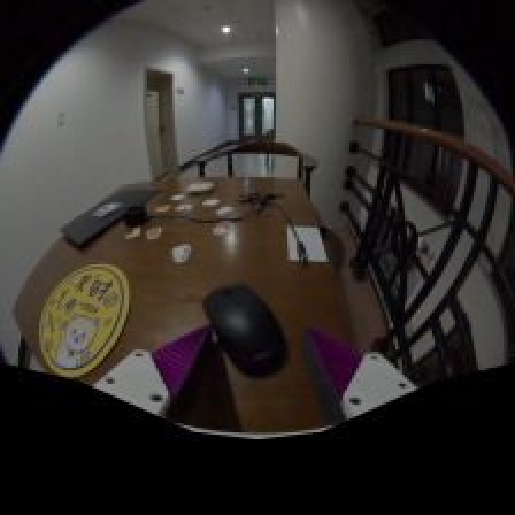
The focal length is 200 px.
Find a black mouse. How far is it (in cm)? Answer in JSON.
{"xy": [247, 332], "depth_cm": 15.8}
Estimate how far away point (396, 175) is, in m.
0.70
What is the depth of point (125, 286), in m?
0.25
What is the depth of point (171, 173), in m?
3.34
